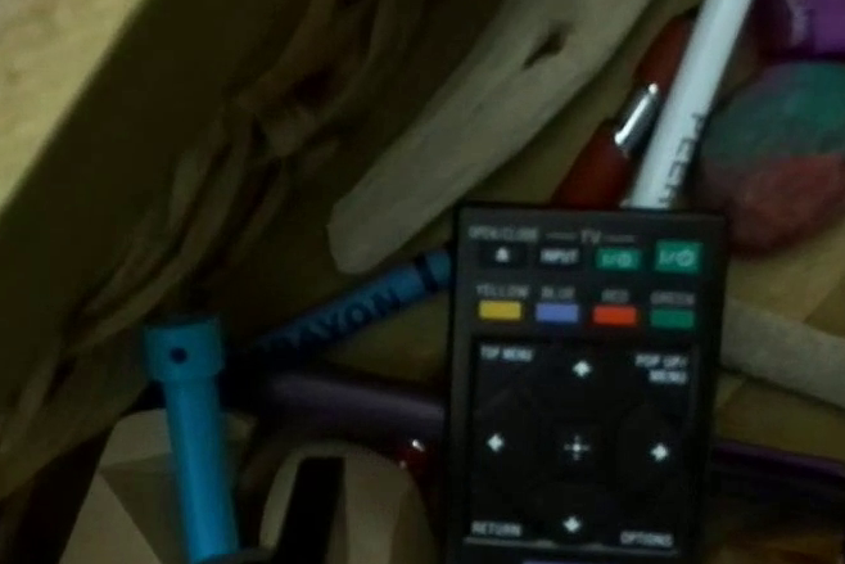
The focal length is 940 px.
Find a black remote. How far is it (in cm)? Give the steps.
Location: (588, 285)
Opposite edges: (448, 448), (705, 456)
Size in the image = √((705 − 448)² + (456 − 448)²) = 257 px
Real size ≈ 4.5 cm
Distance = focal length × real size / size in the image = 940 × 4.5 / 257 = 16.5 cm
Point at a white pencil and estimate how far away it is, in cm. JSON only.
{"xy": [731, 16], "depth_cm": 17.0}
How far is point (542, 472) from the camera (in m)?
0.167
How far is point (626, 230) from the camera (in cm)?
15.9
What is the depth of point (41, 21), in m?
0.078
